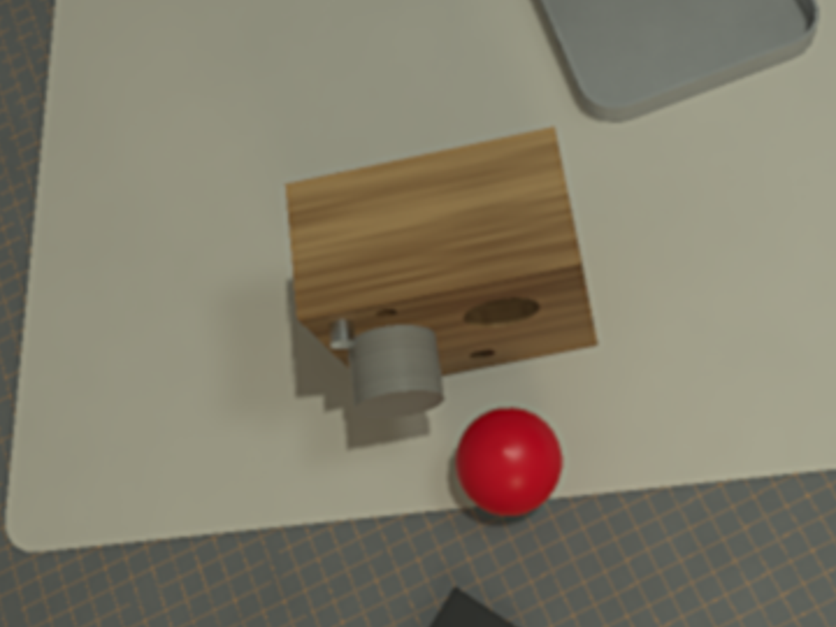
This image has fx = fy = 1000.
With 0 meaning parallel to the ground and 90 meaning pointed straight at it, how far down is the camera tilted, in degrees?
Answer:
66
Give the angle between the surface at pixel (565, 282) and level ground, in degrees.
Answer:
90
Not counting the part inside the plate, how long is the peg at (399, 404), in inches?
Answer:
1
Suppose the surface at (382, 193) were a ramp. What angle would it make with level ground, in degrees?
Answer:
0
